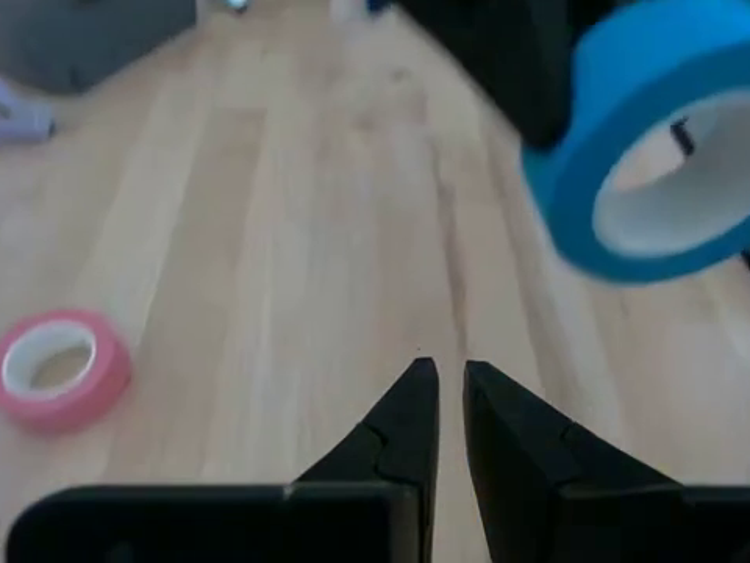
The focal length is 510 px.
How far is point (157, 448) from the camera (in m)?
0.254
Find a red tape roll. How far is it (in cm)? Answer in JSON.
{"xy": [53, 408], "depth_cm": 23.8}
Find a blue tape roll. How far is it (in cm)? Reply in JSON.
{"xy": [682, 57], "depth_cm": 8.7}
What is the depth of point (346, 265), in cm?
33.8
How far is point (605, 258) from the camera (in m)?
0.121
